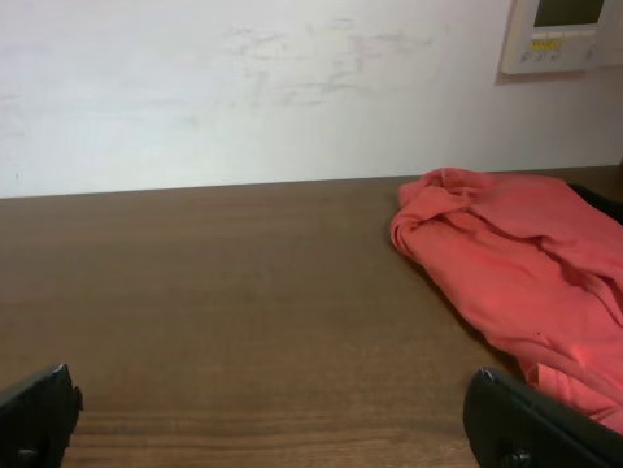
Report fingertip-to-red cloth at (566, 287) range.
378 mm
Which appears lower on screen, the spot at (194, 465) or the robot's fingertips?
the spot at (194, 465)
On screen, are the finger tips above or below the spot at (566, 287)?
below
